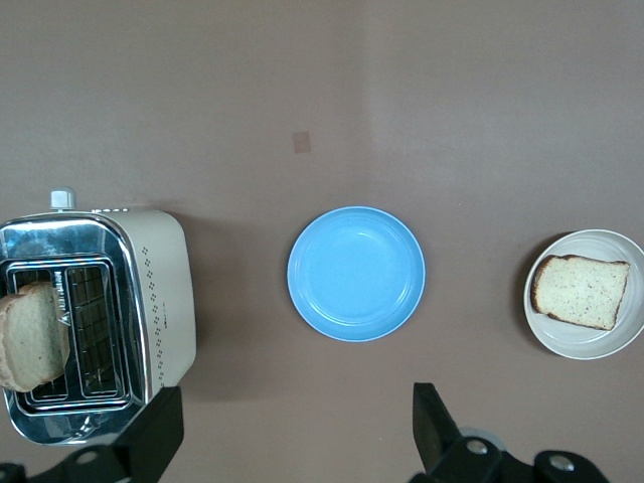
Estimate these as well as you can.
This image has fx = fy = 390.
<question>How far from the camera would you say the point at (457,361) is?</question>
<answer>Roughly 60.4 cm.</answer>
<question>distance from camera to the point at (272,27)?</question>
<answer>Roughly 54.1 cm.</answer>
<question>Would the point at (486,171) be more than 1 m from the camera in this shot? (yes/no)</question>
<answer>No.</answer>
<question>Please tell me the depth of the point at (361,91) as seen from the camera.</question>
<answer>Roughly 55.4 cm.</answer>
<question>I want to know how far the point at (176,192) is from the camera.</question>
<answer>Roughly 56.5 cm.</answer>
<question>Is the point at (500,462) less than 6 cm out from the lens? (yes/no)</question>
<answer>No.</answer>
